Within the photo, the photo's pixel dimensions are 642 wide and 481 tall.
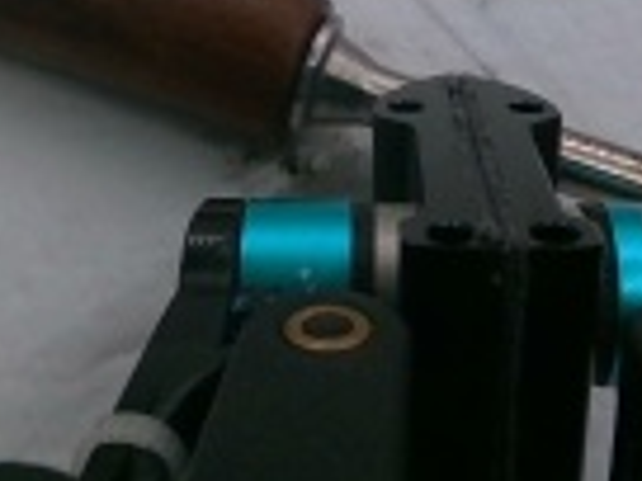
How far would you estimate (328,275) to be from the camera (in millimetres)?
82

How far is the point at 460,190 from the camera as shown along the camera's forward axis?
0.267ft

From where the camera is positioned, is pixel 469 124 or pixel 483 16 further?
pixel 483 16

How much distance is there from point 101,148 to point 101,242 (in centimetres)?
1.2

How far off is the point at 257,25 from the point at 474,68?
3.0cm

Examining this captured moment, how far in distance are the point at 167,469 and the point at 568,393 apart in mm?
30

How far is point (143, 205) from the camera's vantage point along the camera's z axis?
11.5 cm

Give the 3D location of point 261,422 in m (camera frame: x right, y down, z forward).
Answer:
(-0.003, 0.011, 0.063)

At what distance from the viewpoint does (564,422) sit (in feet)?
0.26

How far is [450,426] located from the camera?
0.258 ft

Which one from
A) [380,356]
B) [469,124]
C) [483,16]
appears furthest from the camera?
[483,16]

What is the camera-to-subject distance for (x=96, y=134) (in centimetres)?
11.8

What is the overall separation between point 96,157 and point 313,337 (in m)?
0.05

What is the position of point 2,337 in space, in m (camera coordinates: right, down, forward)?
(-0.032, 0.010, 0.108)

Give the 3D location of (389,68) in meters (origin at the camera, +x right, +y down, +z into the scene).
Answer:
(0.008, -0.021, 0.123)

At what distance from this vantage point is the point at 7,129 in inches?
4.62

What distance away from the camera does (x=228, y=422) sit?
0.06 m

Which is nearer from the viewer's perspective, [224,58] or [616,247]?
[616,247]

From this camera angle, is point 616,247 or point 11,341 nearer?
point 616,247

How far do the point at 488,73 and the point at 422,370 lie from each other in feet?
0.19

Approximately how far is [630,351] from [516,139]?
0.02 metres

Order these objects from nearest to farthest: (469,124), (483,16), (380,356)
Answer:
(380,356) < (469,124) < (483,16)

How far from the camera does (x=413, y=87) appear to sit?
9.7 centimetres
